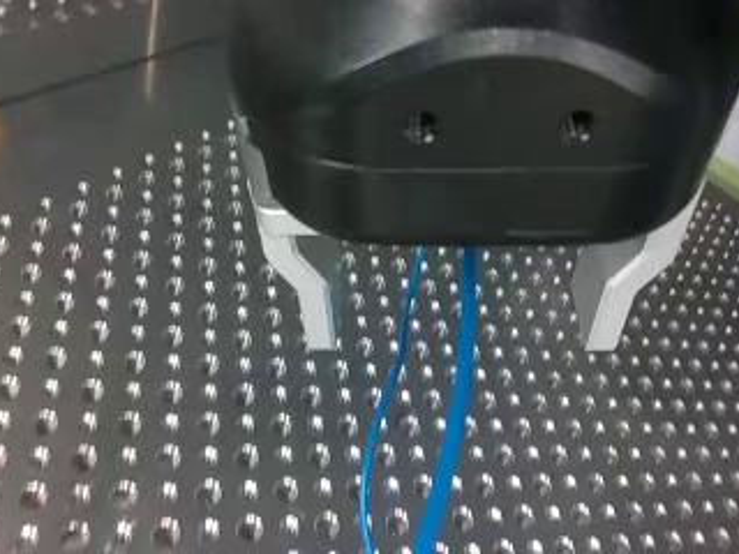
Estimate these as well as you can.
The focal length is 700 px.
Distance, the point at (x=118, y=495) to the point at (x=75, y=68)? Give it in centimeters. 25.8
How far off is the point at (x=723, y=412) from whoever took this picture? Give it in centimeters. 37.0
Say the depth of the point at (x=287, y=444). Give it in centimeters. 27.9
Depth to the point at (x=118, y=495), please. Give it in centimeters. 24.6
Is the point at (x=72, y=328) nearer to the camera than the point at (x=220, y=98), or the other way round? point at (x=72, y=328)
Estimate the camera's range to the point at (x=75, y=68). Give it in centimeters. 40.3
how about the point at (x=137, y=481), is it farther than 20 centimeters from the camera yes
